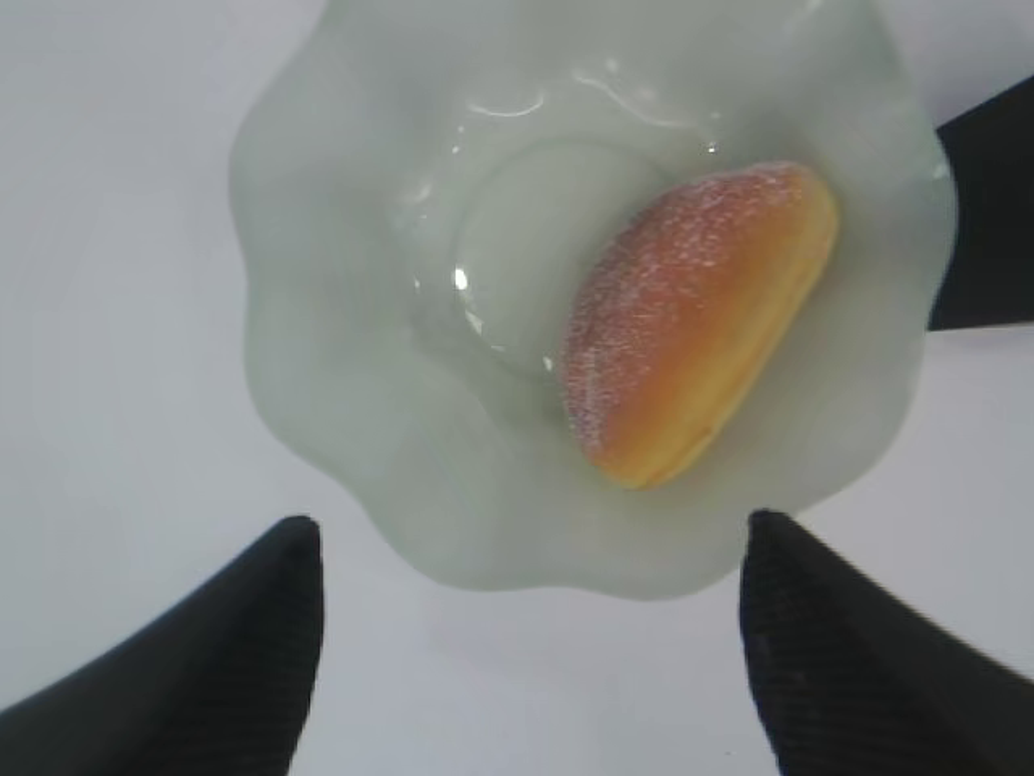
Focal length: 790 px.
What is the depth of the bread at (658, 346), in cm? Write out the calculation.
Actual size ≈ 11.0 cm
Edges: (587, 454), (781, 164)
Size in the image = √((781 - 587)² + (454 - 164)²) = 349 px
Depth = focal length × actual size / size in the image = 790 × 11.0 / 349 = 24.9 cm
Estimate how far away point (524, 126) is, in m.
0.288
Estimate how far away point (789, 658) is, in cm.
10.2
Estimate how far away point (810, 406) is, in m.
0.254
